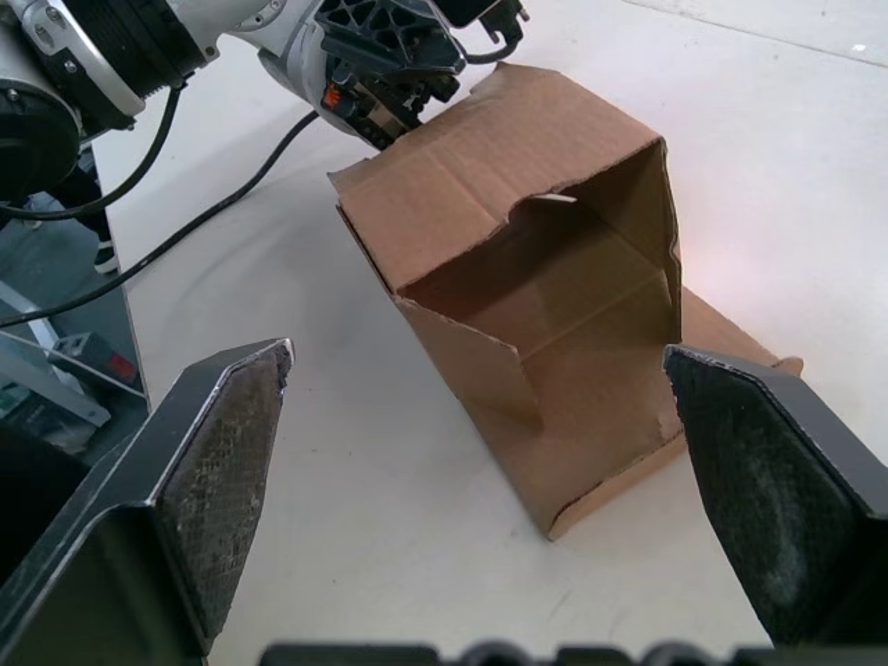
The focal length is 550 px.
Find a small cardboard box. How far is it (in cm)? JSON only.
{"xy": [559, 250], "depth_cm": 25.0}
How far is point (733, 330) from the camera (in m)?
0.200
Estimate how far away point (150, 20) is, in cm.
24.9
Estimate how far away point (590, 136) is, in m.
0.187
